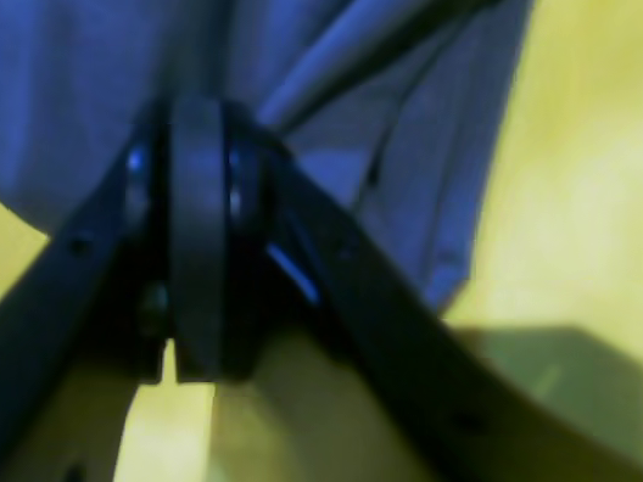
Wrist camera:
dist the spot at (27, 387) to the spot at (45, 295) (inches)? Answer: As the crow flies, the spot at (27, 387) to the spot at (45, 295) is 0.6 in.
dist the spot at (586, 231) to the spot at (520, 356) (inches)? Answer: As the crow flies, the spot at (586, 231) to the spot at (520, 356) is 1.1 in.
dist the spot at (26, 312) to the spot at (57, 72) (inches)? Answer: As the crow flies, the spot at (26, 312) to the spot at (57, 72) is 3.9 in.
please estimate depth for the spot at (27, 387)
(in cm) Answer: The spot at (27, 387) has a depth from the camera of 5.8 cm.
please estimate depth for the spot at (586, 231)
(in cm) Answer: In camera coordinates, the spot at (586, 231) has a depth of 14.7 cm.
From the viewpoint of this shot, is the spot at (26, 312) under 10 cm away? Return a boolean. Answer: true
